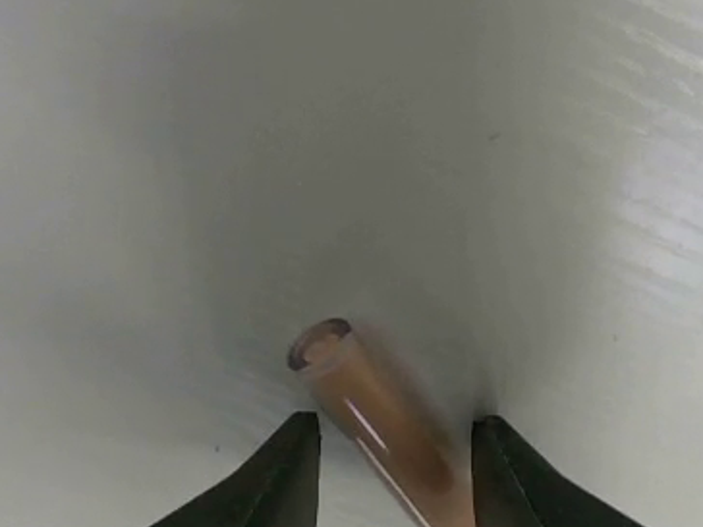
Prompt: Distance of the spot at pixel <111, 417> from the lens?
Response: 15.9 centimetres, roughly.

Prompt: Check whether the spot at pixel <167, 136> lies at a greater depth than the spot at pixel <126, 406>. (yes/no)
Response: no

Prompt: For the log: distance between the spot at pixel <111, 417> and the spot at pixel <126, 406>?
Response: That's roughly 0.6 centimetres.

Prompt: Guess how far the spot at pixel <530, 242> is from the lens.
Response: Somewhere near 11.9 centimetres.

Prompt: Range to the spot at pixel <476, 327>?
Response: I'd estimate 13.1 centimetres.

Prompt: What's the spatial distance between the spot at pixel <120, 31> and the spot at pixel <530, 242>?
Response: Estimated: 6.7 centimetres.

Prompt: What's the camera's distance to the spot at pixel <120, 31>?
Response: It's roughly 11.1 centimetres from the lens.

Prompt: Range to the spot at pixel <497, 448>?
Response: That's 11.7 centimetres.

